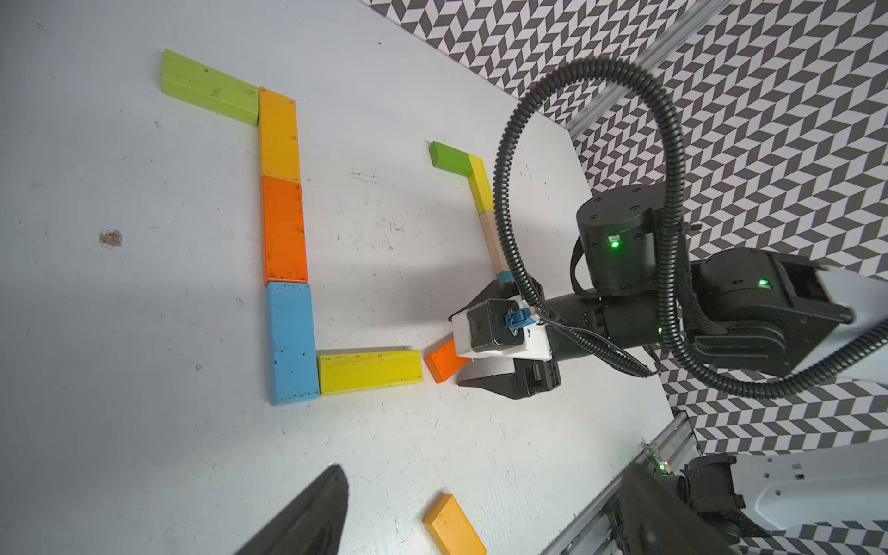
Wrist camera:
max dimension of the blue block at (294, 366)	3.3 inches
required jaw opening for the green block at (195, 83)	1.3 inches
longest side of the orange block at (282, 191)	3.5 inches
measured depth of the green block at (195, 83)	9.8 inches
